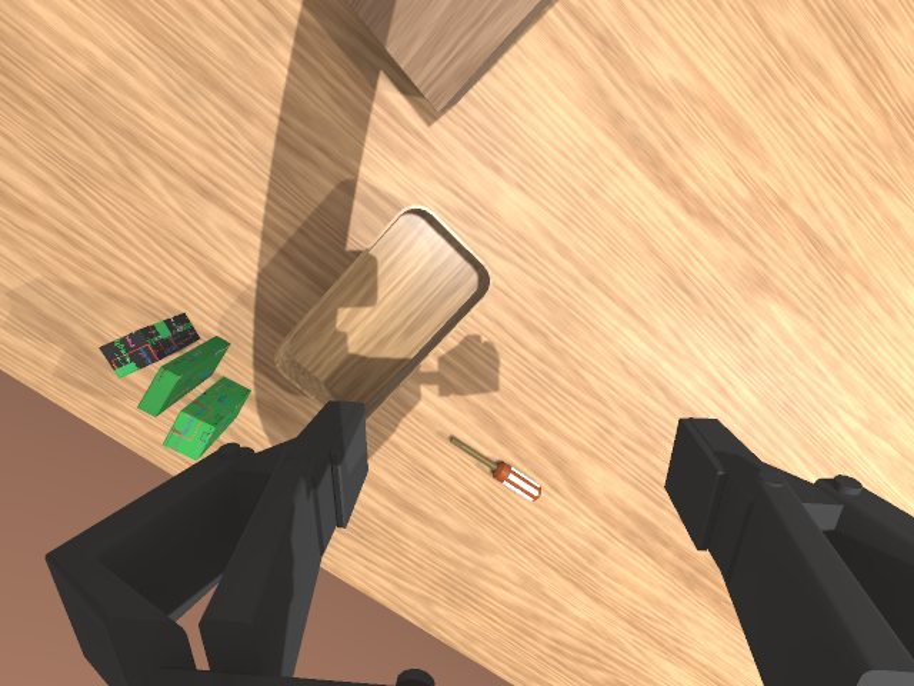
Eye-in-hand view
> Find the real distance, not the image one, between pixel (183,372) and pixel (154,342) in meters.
0.036
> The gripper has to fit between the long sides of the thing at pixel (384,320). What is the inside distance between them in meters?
0.079
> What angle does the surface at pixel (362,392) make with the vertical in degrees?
90
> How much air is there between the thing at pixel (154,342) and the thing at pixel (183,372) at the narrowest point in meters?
0.008
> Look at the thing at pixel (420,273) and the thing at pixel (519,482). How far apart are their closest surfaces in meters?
0.066
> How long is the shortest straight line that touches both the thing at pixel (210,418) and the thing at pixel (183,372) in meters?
0.008
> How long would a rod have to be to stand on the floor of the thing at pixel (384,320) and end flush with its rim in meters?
0.035
